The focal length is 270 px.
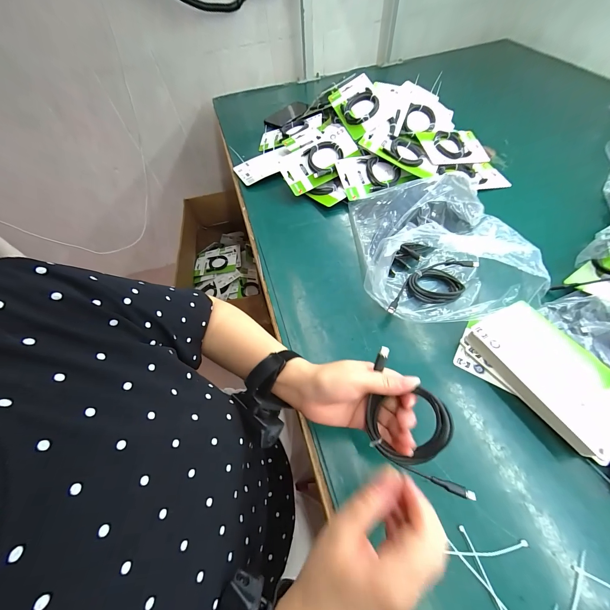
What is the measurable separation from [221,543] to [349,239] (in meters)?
0.472

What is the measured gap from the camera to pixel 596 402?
313mm

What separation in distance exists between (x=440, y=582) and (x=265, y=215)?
602 millimetres

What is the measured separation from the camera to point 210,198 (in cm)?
114.3

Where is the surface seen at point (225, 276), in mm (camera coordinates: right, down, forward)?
(-321, -116, 1075)

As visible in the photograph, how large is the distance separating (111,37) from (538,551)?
1.447 metres

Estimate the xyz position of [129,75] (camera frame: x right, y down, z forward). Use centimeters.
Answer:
(-60.5, -79.4, 92.3)

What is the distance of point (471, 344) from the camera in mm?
380

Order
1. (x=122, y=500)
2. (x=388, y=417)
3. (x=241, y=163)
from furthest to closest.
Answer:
(x=241, y=163), (x=388, y=417), (x=122, y=500)

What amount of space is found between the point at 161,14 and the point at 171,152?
430 mm

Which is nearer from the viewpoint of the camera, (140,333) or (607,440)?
(140,333)

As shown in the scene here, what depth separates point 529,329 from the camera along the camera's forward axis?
37.1 centimetres

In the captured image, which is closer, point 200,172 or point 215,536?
point 215,536

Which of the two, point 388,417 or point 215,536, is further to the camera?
point 388,417

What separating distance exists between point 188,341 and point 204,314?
4.3cm

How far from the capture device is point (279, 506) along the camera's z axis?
38.9 centimetres

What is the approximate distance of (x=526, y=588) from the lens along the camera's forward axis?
0.257m

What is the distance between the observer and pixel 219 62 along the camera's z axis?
0.899 m

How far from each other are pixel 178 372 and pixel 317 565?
195 mm

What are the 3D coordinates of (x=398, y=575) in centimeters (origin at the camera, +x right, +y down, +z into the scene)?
(6.4, 18.4, 18.2)

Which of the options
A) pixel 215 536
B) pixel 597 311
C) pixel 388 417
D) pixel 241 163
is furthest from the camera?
pixel 241 163

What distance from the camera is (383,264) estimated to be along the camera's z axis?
0.424 m

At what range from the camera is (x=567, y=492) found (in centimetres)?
29.7
